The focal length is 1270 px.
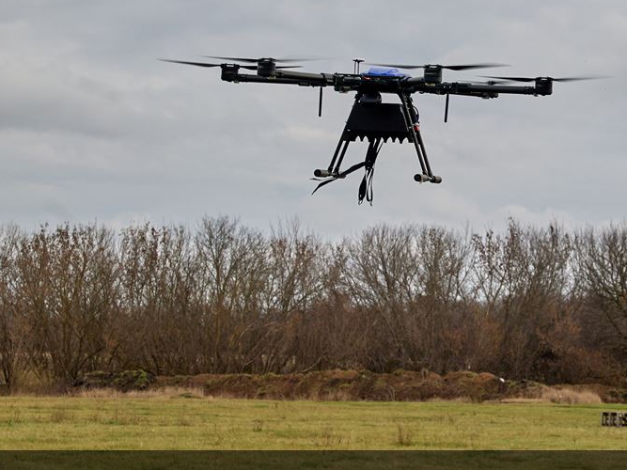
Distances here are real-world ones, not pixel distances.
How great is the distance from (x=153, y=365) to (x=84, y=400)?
83.5 ft

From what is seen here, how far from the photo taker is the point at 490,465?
26971 millimetres

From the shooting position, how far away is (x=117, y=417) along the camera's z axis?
3933cm

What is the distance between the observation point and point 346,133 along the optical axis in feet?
77.1

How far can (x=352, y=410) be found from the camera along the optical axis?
5074cm

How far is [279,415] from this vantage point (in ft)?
146

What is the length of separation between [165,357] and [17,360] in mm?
15363

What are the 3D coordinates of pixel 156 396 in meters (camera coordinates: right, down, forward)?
(-7.52, 7.72, 61.01)

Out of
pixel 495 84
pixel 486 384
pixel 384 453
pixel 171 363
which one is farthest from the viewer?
pixel 171 363

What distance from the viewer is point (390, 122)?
23349 mm

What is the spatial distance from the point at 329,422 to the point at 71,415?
8.15 m

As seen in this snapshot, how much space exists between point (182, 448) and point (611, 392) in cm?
4700

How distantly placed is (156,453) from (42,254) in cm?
4720

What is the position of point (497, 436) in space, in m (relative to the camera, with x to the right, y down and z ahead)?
(5.19, 5.68, 35.69)

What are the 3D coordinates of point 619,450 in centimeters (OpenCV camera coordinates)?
(758, 533, 3128)

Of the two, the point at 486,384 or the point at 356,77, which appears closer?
the point at 356,77

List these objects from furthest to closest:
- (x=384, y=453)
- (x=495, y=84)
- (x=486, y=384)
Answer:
(x=486, y=384), (x=384, y=453), (x=495, y=84)

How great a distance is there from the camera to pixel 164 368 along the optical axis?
7896cm

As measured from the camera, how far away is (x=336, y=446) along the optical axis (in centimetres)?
3058

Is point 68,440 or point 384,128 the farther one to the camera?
point 68,440

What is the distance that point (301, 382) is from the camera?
65.8m

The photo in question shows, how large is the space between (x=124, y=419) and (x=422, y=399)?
2907 cm

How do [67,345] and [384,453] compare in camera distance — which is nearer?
[384,453]
